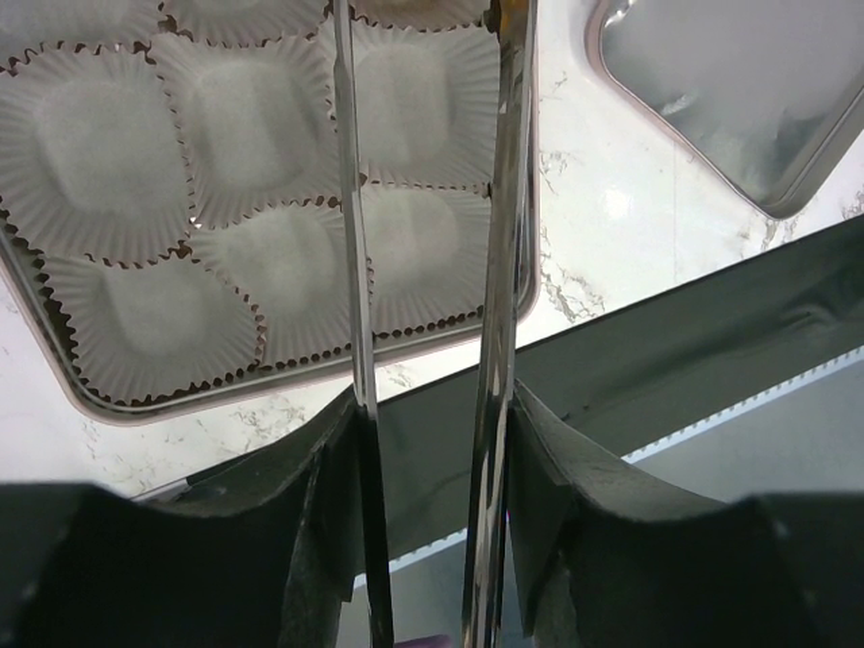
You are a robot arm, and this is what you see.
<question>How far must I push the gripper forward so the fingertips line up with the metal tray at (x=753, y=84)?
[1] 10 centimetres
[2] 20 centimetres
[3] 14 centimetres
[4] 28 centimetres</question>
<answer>2</answer>
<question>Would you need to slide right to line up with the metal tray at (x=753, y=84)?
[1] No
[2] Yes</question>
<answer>2</answer>
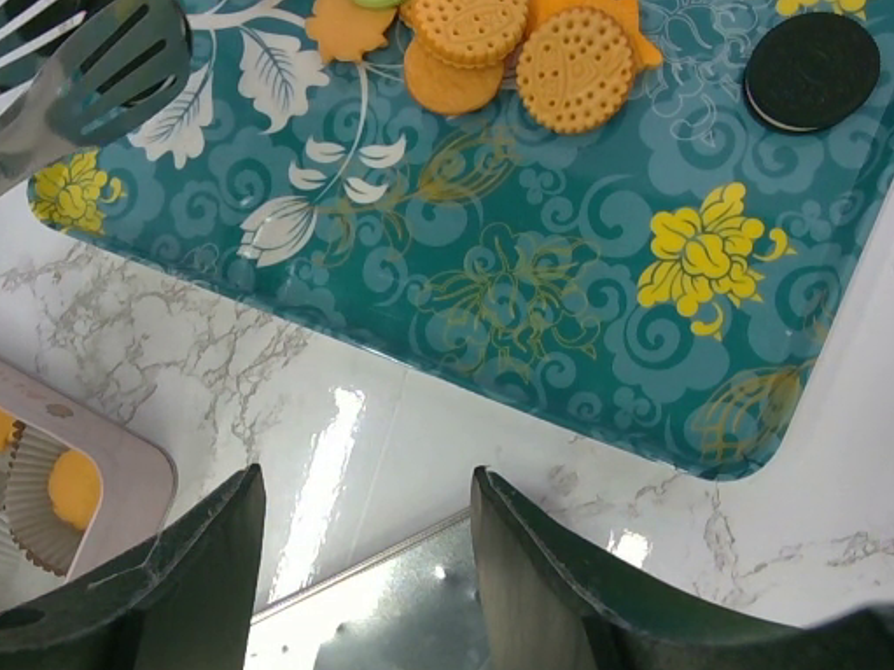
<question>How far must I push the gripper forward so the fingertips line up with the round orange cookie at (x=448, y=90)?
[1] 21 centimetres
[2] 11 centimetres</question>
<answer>1</answer>
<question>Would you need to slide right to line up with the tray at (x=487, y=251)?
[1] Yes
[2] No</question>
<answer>1</answer>
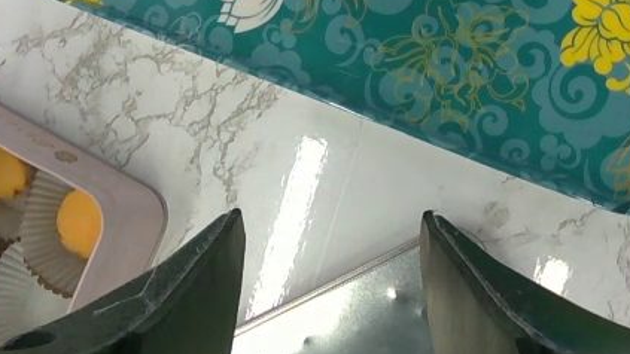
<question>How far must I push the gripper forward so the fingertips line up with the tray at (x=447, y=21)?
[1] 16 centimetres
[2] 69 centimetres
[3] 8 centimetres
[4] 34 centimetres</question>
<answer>1</answer>
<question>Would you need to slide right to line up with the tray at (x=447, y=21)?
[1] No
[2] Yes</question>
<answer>2</answer>
